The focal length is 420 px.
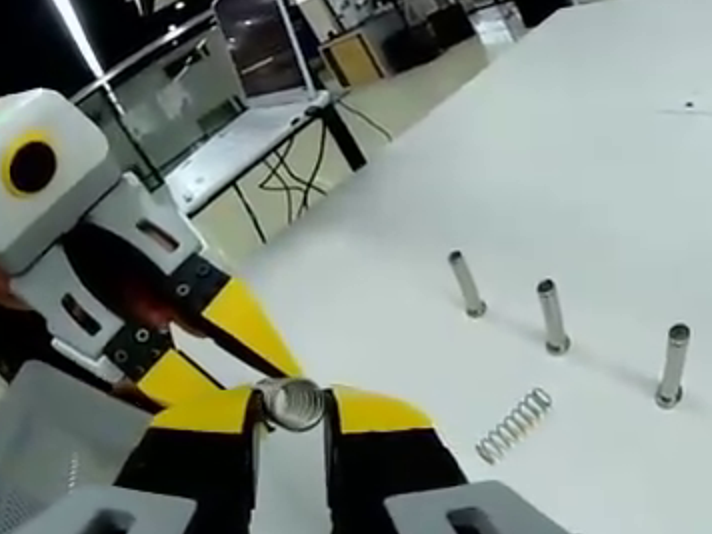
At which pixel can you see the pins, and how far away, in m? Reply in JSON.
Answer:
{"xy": [551, 315], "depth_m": 0.241}

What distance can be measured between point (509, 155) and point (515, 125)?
8.4 centimetres

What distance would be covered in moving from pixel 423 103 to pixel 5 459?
3641mm

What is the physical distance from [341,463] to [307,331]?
33.9 cm

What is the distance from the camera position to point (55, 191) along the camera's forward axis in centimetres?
14.0

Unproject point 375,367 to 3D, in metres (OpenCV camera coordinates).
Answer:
(0.017, 0.081, 0.336)

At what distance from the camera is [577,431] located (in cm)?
21.0

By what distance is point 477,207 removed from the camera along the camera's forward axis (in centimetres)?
44.0

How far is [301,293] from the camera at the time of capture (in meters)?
0.48

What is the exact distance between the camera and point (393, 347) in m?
0.34

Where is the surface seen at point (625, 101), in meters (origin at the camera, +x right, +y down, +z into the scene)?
(0.354, -0.190, 0.431)

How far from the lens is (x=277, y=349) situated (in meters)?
0.15

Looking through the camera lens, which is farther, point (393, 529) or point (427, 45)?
point (427, 45)

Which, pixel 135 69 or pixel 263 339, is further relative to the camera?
pixel 135 69

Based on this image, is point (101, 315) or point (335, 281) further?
point (335, 281)

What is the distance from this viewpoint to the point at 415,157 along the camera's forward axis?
24.65 inches

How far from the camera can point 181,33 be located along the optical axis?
15.130 feet

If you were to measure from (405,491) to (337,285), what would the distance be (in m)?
0.39
